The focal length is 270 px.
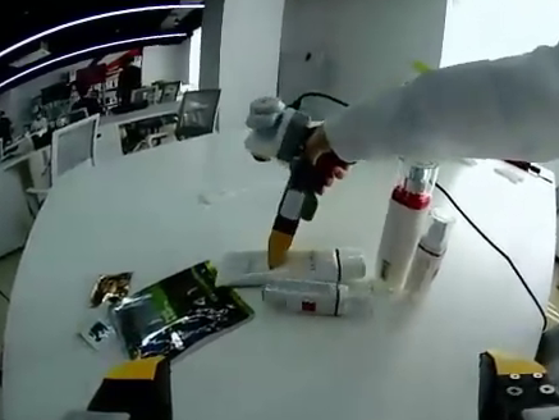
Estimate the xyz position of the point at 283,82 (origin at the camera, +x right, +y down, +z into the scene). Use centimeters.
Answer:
(-0.6, -190.2, 374.2)

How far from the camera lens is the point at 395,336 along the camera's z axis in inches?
9.75

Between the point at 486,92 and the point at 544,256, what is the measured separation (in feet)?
1.46

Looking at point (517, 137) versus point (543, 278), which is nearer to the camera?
point (517, 137)

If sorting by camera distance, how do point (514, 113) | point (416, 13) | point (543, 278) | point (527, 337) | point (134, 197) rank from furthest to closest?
point (416, 13) → point (134, 197) → point (543, 278) → point (527, 337) → point (514, 113)

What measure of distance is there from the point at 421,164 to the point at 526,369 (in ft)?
0.73

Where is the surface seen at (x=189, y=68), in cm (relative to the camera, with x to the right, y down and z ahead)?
(-230.3, -343.2, 571.6)

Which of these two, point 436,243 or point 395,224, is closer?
point 436,243

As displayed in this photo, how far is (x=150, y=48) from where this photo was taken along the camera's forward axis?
4.97 m

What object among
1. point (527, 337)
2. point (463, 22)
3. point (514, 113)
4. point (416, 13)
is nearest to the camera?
point (514, 113)

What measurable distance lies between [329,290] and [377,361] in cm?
9.5

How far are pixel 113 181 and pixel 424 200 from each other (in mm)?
768

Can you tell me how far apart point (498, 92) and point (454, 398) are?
0.932ft

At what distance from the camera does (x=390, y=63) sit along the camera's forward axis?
2.38 meters

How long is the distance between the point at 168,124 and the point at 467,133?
10.632 feet

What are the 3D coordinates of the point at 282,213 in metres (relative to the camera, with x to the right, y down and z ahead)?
(0.003, 0.003, 0.299)

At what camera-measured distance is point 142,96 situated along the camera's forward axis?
3.26m

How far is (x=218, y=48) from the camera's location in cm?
245.8

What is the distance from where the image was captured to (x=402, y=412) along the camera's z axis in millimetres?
169

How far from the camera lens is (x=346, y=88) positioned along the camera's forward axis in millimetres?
2938

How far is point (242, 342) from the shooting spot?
9.95 inches

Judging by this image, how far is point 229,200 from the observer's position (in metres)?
0.54

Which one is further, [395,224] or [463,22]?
[463,22]
